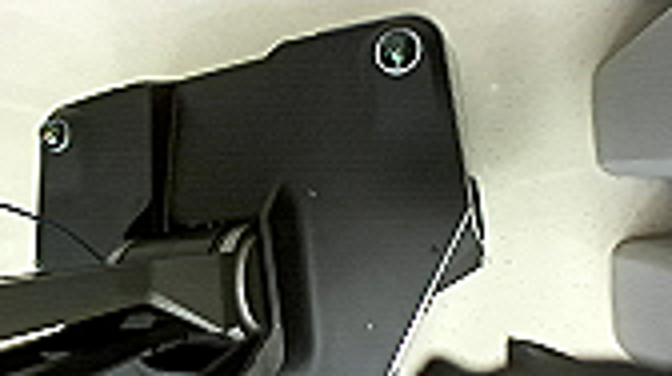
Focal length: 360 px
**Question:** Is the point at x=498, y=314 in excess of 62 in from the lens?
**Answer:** no

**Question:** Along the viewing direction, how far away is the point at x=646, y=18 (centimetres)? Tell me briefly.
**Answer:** The point at x=646, y=18 sits 59.3 cm from the camera.

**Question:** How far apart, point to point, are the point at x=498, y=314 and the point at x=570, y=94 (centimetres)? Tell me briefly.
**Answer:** The point at x=570, y=94 lies at a distance from the point at x=498, y=314 of about 40.4 cm.

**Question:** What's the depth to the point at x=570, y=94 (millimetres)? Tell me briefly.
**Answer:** Measured from the camera, the point at x=570, y=94 is 622 mm away.

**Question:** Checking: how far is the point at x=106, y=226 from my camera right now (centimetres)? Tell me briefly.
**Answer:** The distance between the lens and the point at x=106, y=226 is 52.5 cm.

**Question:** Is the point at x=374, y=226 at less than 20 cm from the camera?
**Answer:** no

